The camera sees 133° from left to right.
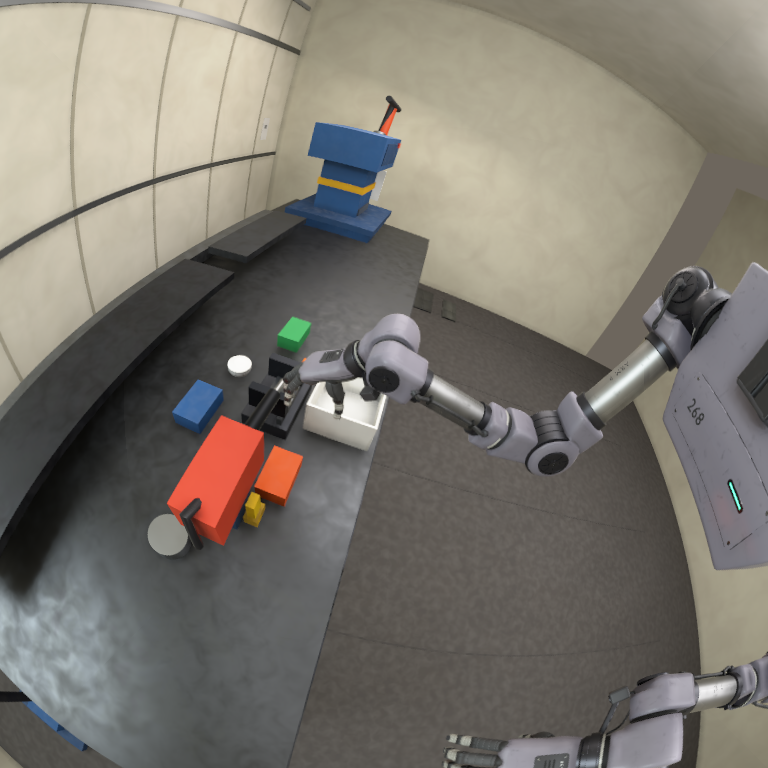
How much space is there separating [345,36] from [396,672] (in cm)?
497.1

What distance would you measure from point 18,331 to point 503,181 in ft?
13.646

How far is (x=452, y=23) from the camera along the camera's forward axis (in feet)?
5.865

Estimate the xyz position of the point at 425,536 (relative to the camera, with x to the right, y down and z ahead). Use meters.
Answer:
(0.228, 0.837, 1.680)

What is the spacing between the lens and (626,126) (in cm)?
203.4

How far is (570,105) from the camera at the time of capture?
2.107m

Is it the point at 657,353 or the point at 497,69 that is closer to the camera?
the point at 657,353

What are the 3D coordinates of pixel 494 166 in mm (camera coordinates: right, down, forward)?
(1139, -2241, 2777)

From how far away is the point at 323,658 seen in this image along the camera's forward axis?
1.094 meters

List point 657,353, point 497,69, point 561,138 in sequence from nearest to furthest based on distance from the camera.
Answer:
point 657,353 < point 497,69 < point 561,138

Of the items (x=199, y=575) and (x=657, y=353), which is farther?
(x=199, y=575)

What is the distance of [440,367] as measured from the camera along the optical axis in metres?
2.777

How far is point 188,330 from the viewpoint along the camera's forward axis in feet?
3.521

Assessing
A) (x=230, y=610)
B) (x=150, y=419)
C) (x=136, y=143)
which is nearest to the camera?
(x=230, y=610)

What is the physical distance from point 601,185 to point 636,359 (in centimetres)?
359.3

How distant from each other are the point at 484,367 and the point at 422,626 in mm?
2264

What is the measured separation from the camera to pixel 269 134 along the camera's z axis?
270.9 cm

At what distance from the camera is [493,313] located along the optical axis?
12.750ft

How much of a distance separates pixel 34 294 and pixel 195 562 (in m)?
1.793

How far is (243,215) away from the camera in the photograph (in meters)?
3.098

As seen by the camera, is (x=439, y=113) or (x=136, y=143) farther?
(x=439, y=113)

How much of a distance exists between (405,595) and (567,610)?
1.083m

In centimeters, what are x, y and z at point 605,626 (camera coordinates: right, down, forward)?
(145.9, 159.7, 141.9)
